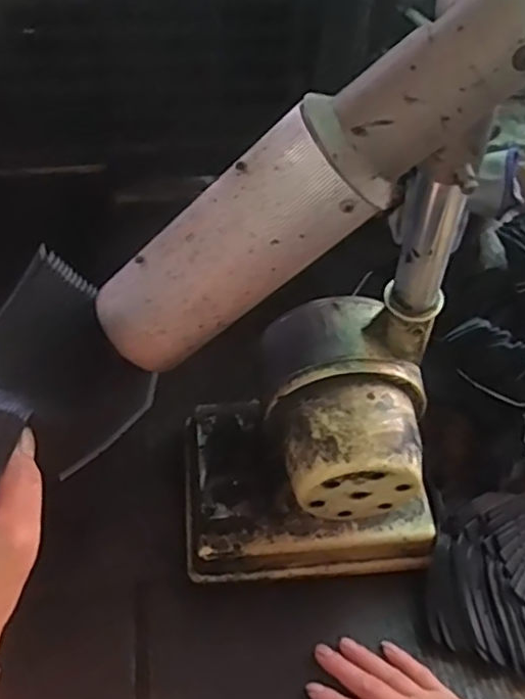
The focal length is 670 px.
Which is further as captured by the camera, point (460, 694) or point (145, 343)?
point (460, 694)

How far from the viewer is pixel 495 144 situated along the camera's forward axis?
2.390 feet

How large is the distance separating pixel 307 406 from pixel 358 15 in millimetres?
327

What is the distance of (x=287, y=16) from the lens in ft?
1.886

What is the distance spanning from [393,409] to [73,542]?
1.002 feet

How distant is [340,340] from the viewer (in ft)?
1.587

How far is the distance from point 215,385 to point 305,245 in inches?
14.56

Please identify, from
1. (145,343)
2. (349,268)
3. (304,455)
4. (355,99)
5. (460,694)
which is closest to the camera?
(355,99)

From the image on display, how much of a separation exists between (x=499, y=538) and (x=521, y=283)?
9.50 inches

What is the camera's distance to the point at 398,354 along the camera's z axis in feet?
1.607

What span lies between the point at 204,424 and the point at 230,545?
11.1 centimetres

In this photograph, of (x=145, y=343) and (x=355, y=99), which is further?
(x=145, y=343)

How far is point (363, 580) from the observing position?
1.946ft

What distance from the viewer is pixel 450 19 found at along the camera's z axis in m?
0.281

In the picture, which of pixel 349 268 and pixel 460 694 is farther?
pixel 349 268

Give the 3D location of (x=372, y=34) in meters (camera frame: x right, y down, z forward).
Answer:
(0.093, -0.265, 0.572)

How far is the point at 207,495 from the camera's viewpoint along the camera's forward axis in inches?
21.90

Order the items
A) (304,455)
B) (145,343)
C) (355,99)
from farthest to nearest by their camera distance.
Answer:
(304,455) → (145,343) → (355,99)

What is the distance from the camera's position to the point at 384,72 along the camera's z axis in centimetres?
29.8

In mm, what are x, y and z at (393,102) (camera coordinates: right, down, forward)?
(57, -107, 295)

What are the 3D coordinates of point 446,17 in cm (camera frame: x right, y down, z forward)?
(7.7, -13.8, 28.2)

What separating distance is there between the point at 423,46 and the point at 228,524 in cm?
39.1

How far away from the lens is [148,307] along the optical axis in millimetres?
360
